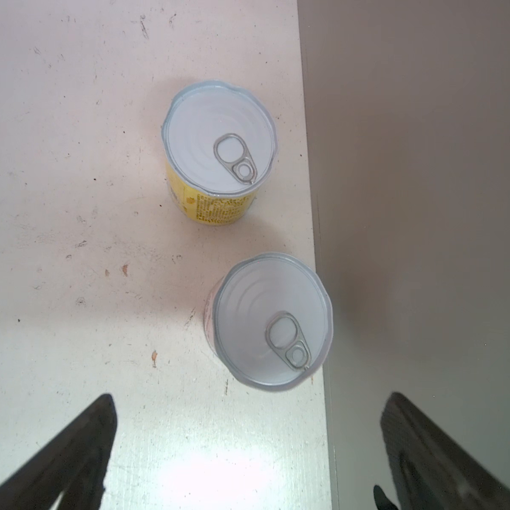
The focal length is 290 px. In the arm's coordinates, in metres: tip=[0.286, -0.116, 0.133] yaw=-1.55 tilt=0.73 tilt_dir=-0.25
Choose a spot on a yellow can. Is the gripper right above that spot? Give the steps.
Yellow can: at (218, 133)
Going straight down, the gripper lands at: (206, 365)
Error right in the picture: about -0.003 m
Error up in the picture: about 0.137 m
Picture right, in the arm's axes = (cos(yaw), sin(yaw)) = (cos(-1.55), sin(-1.55)) = (0.021, -1.000)
Picture up, in the arm's axes = (-sin(yaw), cos(yaw)) = (1.000, 0.021)
Move = error right * picture right + error up * picture up = -0.003 * (0.021, -1.000) + 0.137 * (1.000, 0.021) = (0.137, 0.006) m
Target = tip + move = (0.286, -0.116) + (0.137, 0.006) = (0.423, -0.110) m
Distance to move = sqrt(0.137^2 + 0.006^2) = 0.137 m
Lined up (within 0.02 m)? 0.137 >= 0.02, so no
